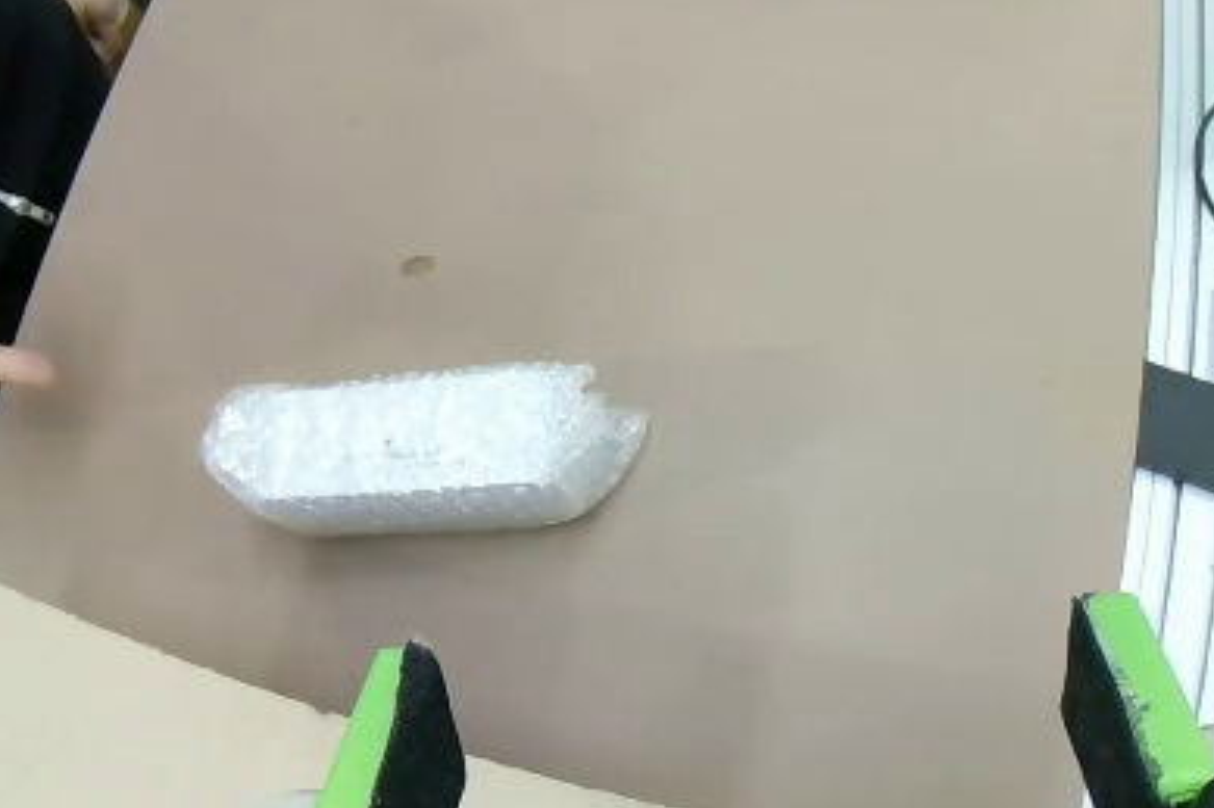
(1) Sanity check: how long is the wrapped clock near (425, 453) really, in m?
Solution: I make the wrapped clock near (425, 453) about 0.192 metres.
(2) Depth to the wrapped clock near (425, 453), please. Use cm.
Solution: The camera is 44.2 centimetres from the wrapped clock near (425, 453).
